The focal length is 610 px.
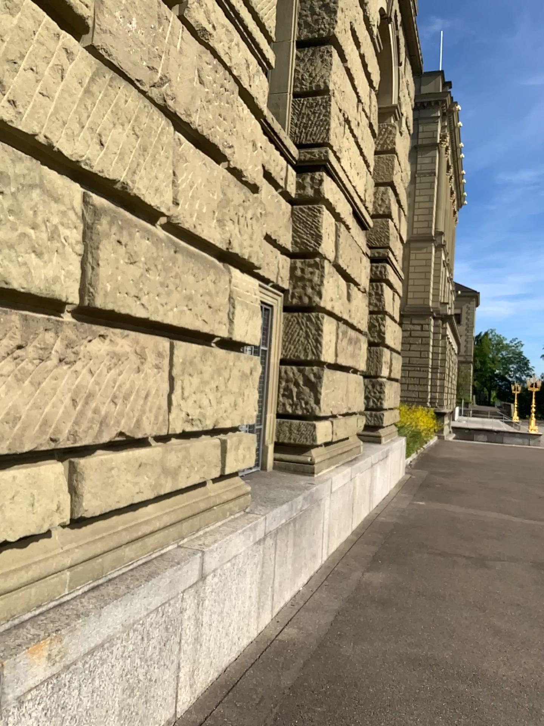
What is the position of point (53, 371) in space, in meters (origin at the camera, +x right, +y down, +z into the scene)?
(-0.73, 0.06, 2.04)

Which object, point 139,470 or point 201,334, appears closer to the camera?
point 139,470

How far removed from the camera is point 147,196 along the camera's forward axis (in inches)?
105

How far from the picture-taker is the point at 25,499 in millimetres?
1926

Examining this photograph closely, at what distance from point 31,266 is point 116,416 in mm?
718

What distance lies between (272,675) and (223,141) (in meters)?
2.92

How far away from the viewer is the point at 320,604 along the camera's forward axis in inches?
167

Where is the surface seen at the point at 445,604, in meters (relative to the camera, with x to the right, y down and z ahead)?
(1.26, 1.80, 4.40)

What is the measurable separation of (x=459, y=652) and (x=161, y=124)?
11.1 feet

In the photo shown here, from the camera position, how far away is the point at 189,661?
9.44 ft

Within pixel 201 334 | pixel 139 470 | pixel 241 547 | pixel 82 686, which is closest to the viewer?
pixel 82 686

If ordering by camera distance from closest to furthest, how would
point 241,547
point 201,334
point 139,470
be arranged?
1. point 139,470
2. point 201,334
3. point 241,547

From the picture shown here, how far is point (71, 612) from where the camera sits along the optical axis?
80.6 inches

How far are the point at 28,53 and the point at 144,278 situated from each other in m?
0.95

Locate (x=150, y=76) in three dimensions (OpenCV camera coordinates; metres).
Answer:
(-0.53, -1.23, 2.69)

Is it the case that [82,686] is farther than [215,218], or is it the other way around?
[215,218]

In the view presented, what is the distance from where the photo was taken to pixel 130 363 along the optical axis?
2.51 metres

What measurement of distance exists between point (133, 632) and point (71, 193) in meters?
1.67

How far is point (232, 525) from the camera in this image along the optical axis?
349 cm

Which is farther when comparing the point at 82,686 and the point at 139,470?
the point at 139,470

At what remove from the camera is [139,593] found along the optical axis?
94.8 inches

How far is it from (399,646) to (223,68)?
11.7ft

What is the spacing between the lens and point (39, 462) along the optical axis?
199cm
